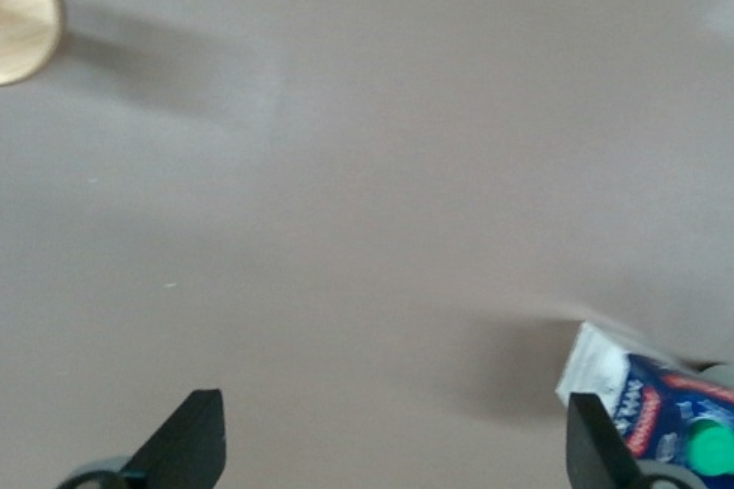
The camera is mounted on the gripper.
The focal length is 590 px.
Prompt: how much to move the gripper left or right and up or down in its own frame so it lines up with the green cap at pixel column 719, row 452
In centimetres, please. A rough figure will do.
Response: 17 cm right, 9 cm down

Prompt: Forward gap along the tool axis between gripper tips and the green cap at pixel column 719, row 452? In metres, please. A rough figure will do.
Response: approximately 0.16 m

